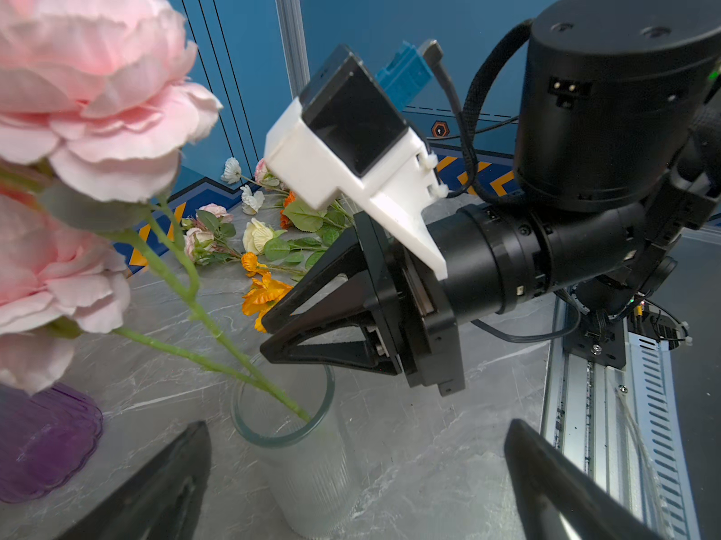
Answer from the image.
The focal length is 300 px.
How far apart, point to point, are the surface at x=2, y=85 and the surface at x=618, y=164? 0.19 m.
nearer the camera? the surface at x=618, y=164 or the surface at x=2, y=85 The surface at x=2, y=85.
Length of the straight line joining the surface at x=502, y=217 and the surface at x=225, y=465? 0.38 m.
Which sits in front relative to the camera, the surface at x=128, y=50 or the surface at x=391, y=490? The surface at x=128, y=50.
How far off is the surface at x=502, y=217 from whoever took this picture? 0.16 m.
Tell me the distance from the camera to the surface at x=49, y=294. 0.10 m.
